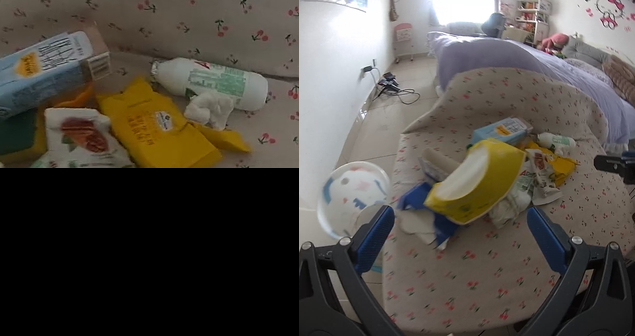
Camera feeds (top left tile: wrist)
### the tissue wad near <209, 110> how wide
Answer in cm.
3.9 centimeters

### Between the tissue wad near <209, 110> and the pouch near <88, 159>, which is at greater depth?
the tissue wad

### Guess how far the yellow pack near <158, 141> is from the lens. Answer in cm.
25.3 centimeters

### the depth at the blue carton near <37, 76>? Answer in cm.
23.0 centimeters

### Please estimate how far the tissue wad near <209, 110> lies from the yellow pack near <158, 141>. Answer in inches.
2.2 inches

